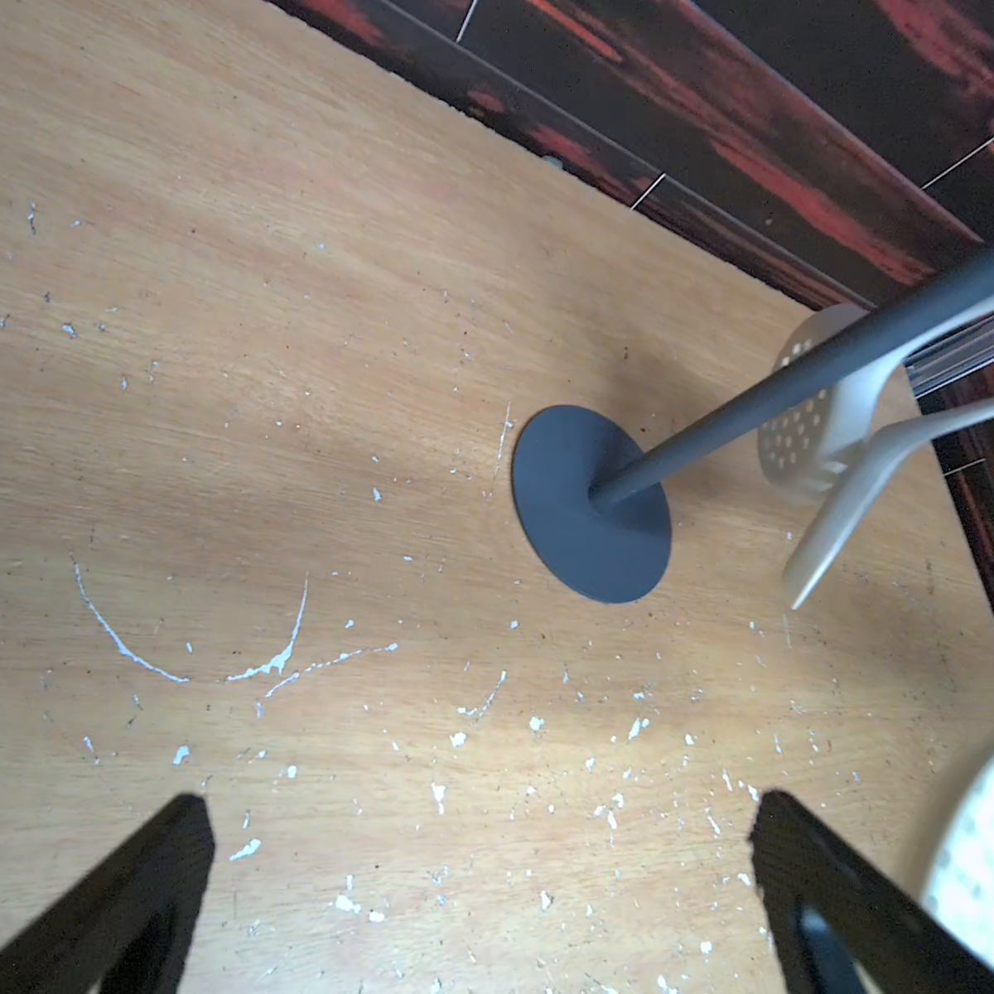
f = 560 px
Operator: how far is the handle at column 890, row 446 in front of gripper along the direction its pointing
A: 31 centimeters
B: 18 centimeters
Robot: B
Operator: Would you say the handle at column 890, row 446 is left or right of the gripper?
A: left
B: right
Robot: B
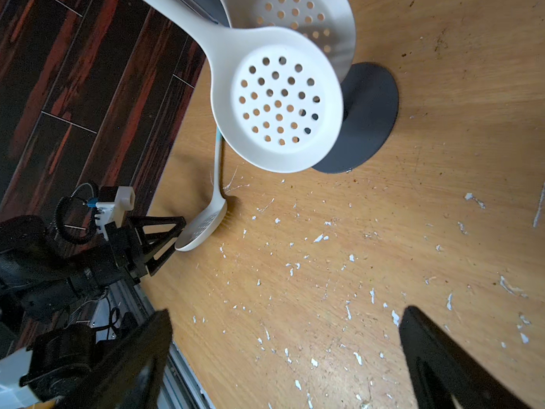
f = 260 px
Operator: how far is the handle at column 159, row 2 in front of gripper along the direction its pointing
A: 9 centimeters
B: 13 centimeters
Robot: B
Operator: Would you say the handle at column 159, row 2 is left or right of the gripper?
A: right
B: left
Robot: B
